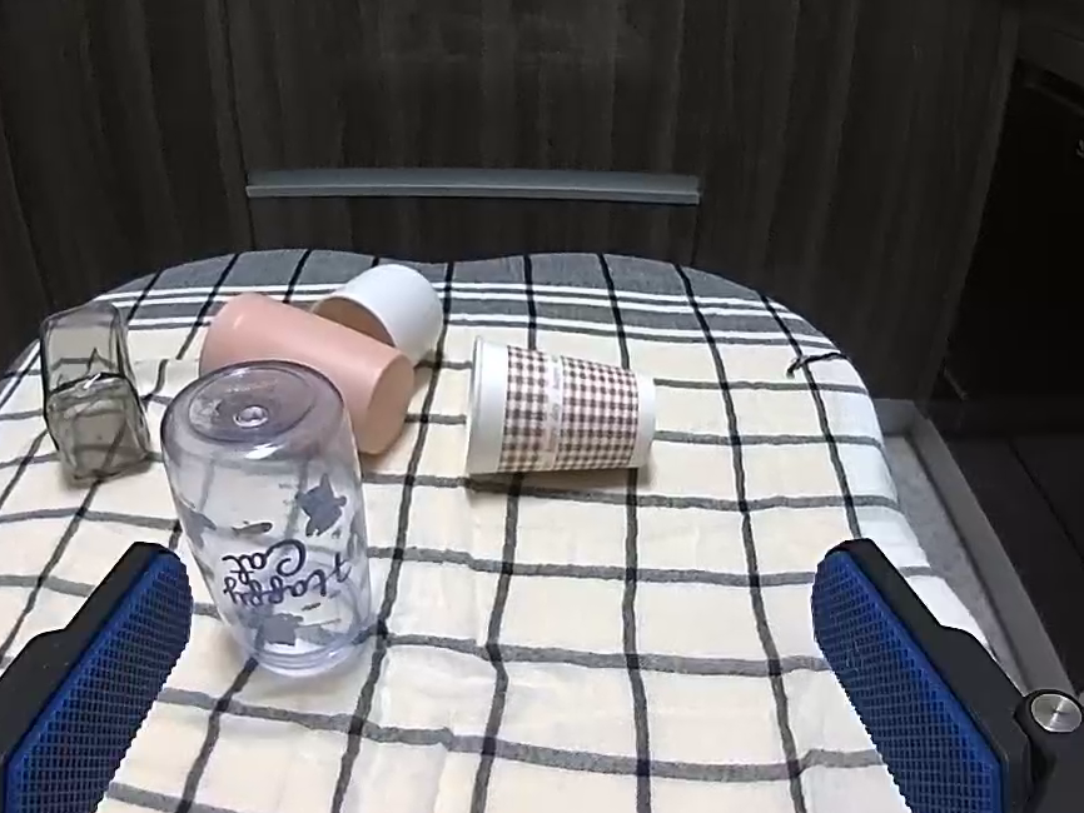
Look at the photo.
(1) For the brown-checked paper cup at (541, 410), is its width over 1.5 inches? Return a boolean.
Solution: True
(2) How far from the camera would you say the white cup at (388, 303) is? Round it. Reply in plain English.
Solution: It's 18 inches away.
